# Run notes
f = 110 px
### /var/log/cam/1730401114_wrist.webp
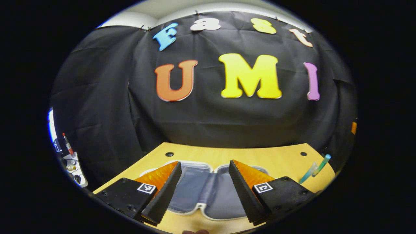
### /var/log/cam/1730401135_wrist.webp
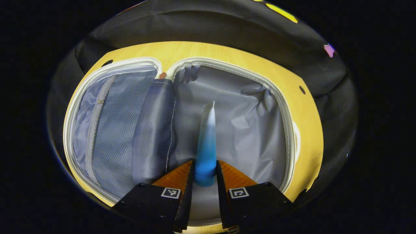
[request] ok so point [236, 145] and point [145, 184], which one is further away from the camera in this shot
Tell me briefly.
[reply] point [236, 145]
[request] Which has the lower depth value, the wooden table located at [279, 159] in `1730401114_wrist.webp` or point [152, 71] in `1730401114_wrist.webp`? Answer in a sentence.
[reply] The wooden table located at [279, 159] in `1730401114_wrist.webp` is closest.
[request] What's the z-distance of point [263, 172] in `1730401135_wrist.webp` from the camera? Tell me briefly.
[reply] Looks like 0.147 m.
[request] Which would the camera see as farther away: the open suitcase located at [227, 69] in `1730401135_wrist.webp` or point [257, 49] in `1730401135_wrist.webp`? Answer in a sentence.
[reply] I think point [257, 49] in `1730401135_wrist.webp`.
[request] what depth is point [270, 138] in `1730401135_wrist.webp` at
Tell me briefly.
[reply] About 0.162 m.
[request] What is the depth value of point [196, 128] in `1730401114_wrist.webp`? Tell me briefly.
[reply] 0.606 m or so.
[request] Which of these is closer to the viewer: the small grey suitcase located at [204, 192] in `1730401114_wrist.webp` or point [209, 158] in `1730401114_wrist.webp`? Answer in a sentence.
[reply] The small grey suitcase located at [204, 192] in `1730401114_wrist.webp` is the nearer one.
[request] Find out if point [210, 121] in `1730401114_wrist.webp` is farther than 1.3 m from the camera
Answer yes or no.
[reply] No
